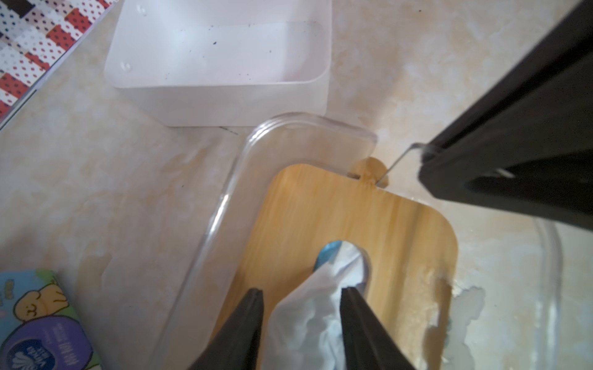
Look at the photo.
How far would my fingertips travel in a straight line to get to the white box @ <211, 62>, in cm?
24.4 cm.

